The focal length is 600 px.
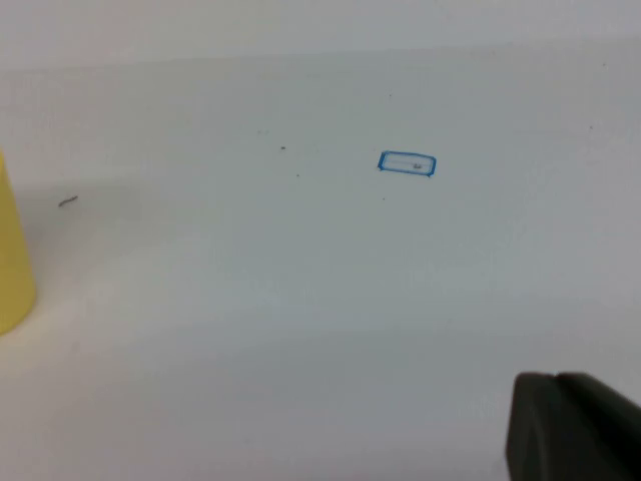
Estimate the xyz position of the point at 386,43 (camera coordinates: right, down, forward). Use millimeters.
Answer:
(71, -197, 587)

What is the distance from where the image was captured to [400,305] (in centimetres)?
32.8

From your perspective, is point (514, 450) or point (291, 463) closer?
point (514, 450)

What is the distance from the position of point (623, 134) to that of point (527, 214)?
0.14 m

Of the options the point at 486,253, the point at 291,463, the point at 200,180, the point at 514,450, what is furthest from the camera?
the point at 200,180

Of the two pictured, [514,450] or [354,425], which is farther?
[354,425]

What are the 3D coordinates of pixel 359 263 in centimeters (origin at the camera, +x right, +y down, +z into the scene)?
(2.7, 0.9, 35.3)

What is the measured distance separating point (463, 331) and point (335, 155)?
0.18 m

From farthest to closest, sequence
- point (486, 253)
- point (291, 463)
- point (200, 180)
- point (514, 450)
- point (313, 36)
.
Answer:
1. point (313, 36)
2. point (200, 180)
3. point (486, 253)
4. point (291, 463)
5. point (514, 450)

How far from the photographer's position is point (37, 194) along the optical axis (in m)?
0.41

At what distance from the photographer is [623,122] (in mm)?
474

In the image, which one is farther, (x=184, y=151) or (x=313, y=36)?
(x=313, y=36)

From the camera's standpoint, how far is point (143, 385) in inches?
11.34

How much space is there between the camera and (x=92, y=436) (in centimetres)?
26.8

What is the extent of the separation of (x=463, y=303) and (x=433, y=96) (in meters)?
0.24

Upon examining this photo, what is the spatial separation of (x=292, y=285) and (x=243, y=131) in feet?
0.58

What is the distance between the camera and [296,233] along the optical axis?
14.71 inches

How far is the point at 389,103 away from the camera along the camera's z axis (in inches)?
19.81

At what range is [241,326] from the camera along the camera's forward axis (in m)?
0.32

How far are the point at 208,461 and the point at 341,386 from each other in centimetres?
6.9

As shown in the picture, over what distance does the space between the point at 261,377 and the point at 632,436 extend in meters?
0.22

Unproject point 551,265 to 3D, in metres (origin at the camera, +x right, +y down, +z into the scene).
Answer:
(0.138, 0.010, 0.353)

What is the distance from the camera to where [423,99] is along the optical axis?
0.51 meters
